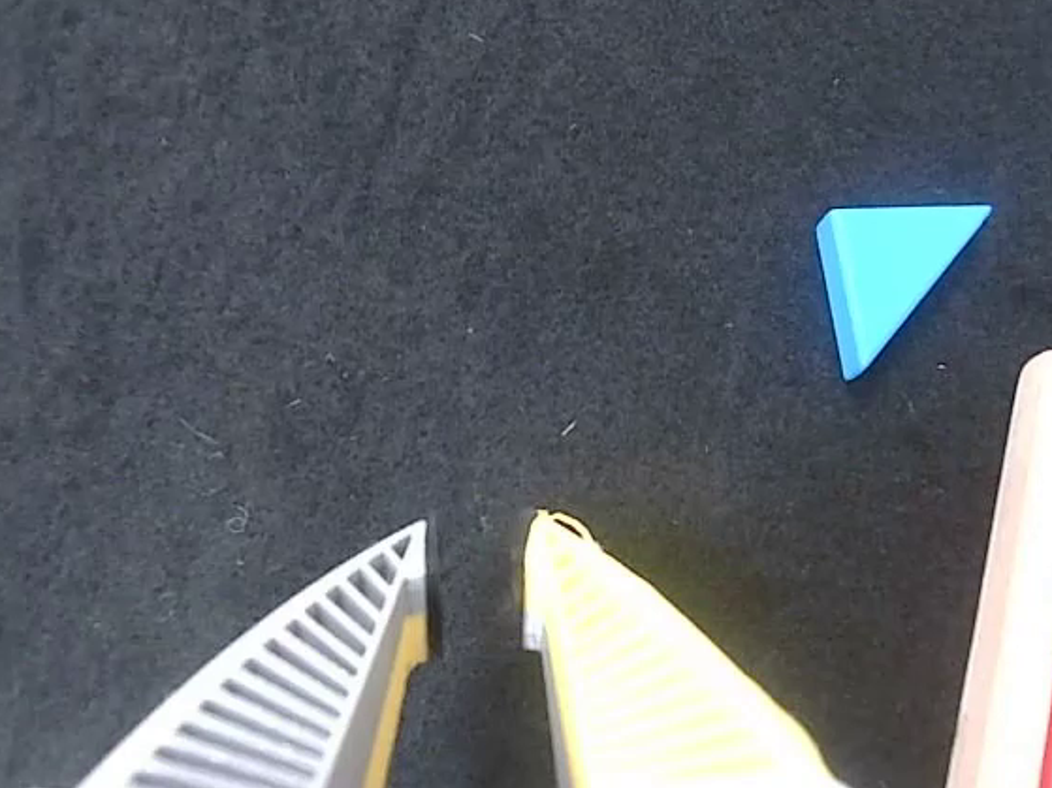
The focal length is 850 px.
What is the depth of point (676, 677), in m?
0.100
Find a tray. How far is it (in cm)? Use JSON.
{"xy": [1028, 598], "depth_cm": 14.7}
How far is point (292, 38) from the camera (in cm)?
18.7
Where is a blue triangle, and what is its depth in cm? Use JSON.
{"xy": [887, 279], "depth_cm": 16.3}
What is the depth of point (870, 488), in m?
0.161
